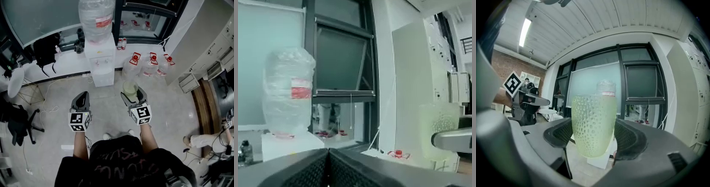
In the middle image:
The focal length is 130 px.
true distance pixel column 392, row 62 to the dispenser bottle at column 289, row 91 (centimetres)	131.2
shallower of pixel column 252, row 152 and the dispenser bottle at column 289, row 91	dispenser bottle at column 289, row 91
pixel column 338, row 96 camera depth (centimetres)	135.9
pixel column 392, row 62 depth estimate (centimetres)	155.4
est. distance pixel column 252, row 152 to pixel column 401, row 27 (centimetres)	215.7
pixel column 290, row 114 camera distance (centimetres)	54.1
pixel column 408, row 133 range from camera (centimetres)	139.5
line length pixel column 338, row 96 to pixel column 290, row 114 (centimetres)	82.9
